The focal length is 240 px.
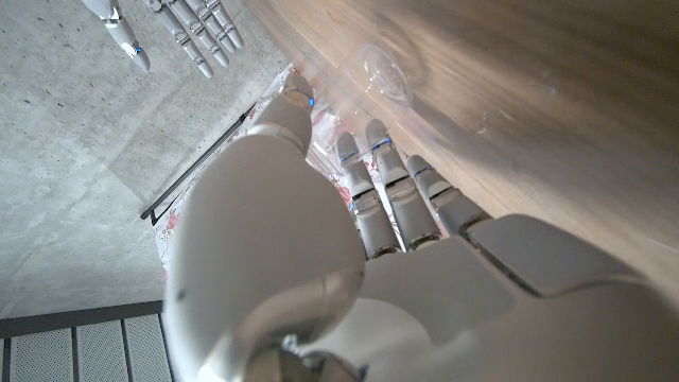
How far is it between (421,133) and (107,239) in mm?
1327

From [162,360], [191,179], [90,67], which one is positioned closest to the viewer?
[90,67]

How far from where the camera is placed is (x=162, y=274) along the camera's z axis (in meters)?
1.353

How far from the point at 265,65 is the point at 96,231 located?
0.912m

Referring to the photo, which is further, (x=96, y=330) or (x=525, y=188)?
(x=96, y=330)

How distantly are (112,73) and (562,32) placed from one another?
3.083 feet

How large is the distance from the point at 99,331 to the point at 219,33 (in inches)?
61.64

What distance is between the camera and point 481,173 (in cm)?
15.8

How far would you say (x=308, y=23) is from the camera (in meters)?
0.270

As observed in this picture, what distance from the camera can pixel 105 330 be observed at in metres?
1.209

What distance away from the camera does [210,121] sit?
895 mm

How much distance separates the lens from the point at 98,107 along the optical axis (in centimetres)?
68.8

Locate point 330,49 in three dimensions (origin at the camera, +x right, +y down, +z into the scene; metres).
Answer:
(-0.004, -0.150, 0.260)

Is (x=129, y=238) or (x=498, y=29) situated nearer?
(x=498, y=29)

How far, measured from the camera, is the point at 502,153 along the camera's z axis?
0.120 meters

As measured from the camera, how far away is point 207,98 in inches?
32.81

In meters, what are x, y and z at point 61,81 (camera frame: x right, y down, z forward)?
(-0.706, -0.275, 0.610)

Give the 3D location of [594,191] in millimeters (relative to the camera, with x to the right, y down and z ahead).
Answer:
(96, -2, 87)

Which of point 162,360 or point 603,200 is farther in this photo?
point 162,360

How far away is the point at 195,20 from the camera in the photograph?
318mm

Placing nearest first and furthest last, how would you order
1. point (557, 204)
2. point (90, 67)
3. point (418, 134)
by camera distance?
point (557, 204) < point (418, 134) < point (90, 67)

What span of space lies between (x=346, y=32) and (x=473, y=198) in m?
0.165

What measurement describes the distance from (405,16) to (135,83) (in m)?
0.883
